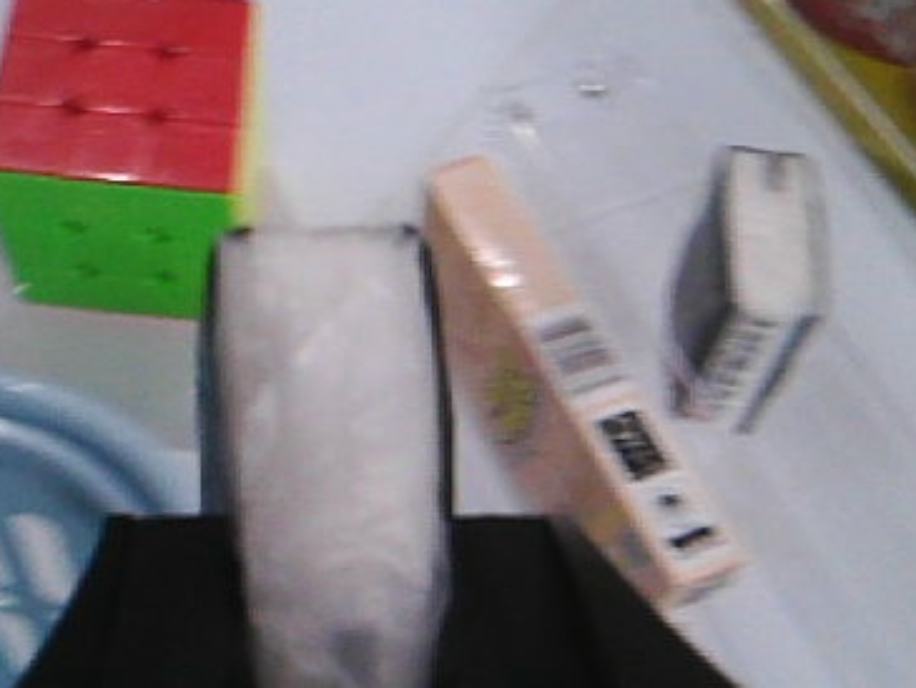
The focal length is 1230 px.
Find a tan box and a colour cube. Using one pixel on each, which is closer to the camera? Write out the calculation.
Tan box: at (583, 445), depth: about 36.9 cm
Colour cube: at (119, 129), depth: about 40.9 cm
Depths: 36.9 < 40.9
Closer to the camera: tan box
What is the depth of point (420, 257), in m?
0.111
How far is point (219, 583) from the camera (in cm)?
9.9
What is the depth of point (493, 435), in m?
0.441
